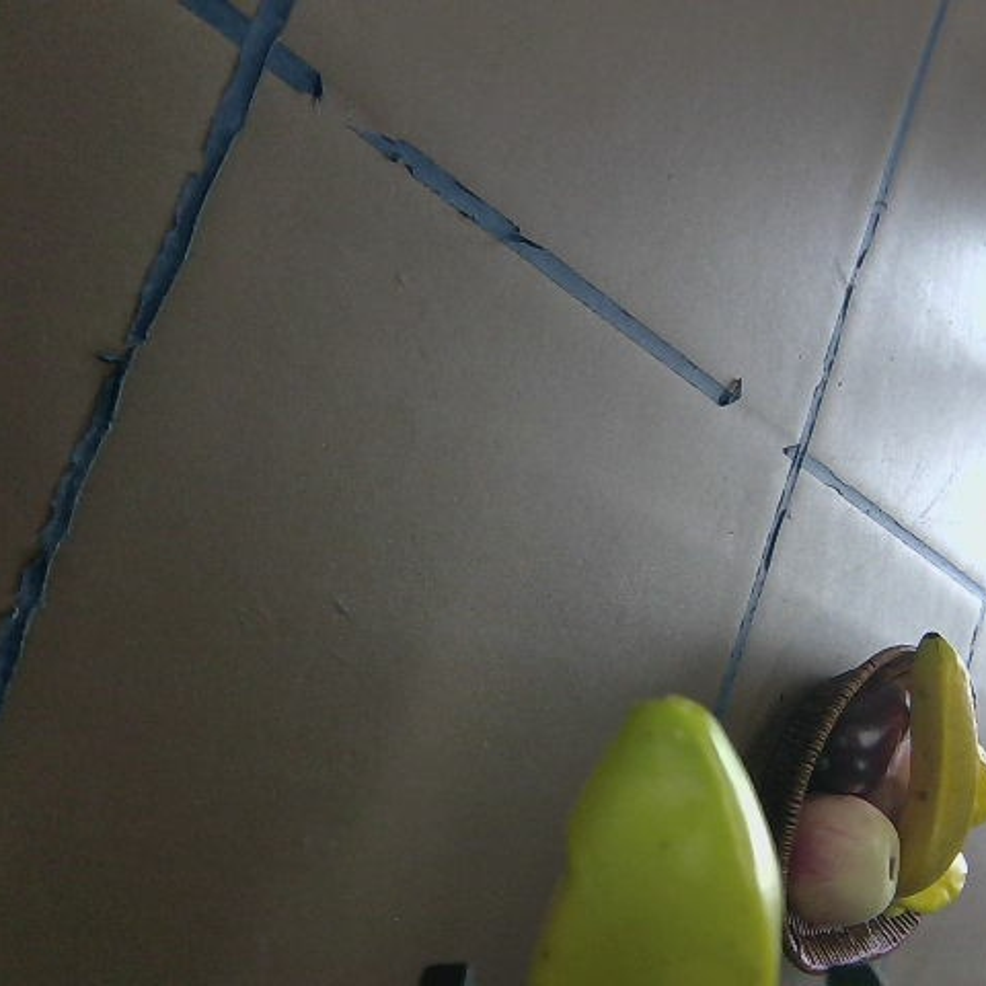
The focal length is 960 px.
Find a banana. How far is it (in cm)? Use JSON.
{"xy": [935, 822], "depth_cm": 61.3}
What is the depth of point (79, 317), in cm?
27.7
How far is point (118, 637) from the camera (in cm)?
30.1
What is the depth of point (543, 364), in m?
0.42
